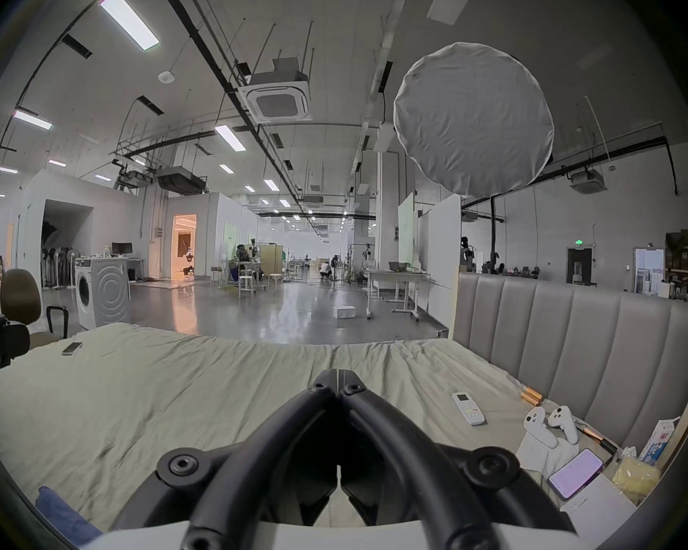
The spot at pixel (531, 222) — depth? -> 595.7 centimetres
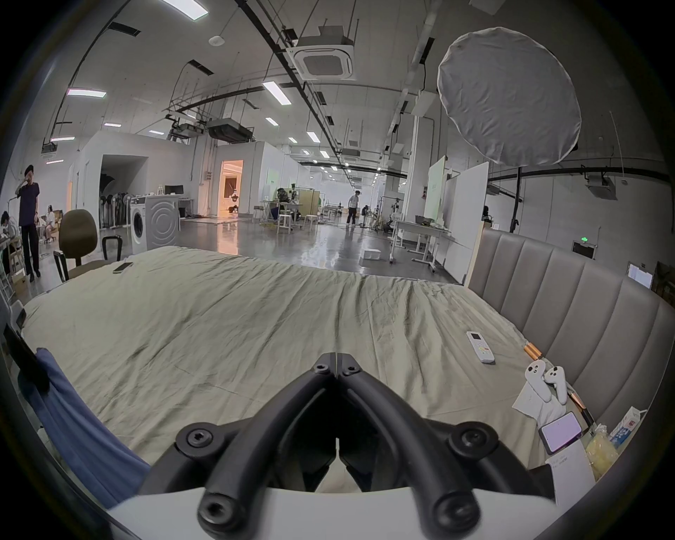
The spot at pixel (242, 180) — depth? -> 629.8 centimetres
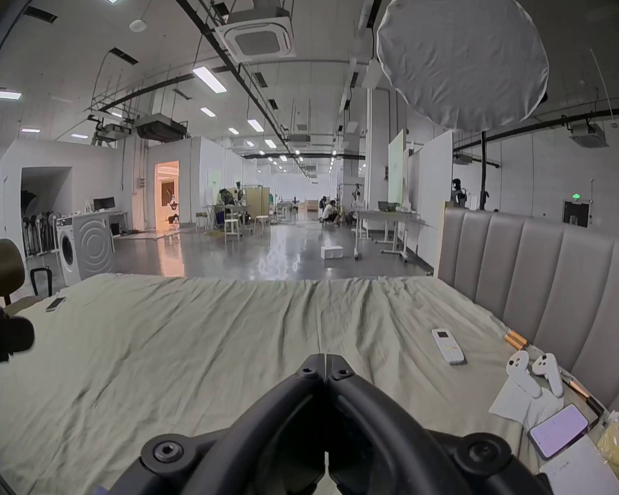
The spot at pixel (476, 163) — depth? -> 723.0 centimetres
